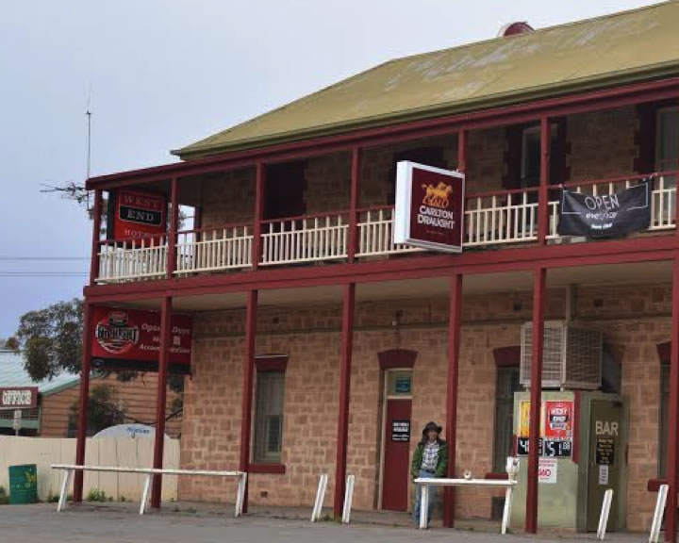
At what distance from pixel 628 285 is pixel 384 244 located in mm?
4224

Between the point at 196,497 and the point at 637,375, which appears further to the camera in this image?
the point at 196,497

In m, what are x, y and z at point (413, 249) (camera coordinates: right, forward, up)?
(1.11, 23.20, 0.33)

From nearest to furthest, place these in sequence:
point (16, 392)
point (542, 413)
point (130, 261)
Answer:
point (542, 413)
point (130, 261)
point (16, 392)

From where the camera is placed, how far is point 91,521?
2248 centimetres

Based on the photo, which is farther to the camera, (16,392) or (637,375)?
(16,392)

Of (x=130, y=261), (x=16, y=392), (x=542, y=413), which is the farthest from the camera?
(x=16, y=392)

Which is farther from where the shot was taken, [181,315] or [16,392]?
[16,392]

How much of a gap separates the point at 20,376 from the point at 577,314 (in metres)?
33.9

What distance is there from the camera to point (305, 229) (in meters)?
24.6

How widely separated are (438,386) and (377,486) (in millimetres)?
2195

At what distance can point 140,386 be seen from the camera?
177 feet

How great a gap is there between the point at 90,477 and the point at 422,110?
11.1m

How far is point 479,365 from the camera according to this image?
25.5 metres

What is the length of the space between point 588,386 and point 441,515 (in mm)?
3228

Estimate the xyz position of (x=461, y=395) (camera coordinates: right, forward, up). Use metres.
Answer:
(2.02, 25.70, -2.06)

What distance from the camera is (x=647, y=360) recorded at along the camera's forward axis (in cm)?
2308

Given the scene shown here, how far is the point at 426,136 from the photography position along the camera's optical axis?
75.3 feet

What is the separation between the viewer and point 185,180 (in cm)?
2947

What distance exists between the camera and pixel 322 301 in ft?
90.8

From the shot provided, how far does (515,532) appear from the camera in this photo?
2120 centimetres

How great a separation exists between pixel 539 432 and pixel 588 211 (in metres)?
3.31

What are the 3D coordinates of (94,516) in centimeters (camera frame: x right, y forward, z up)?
(-378, 2394, -378)
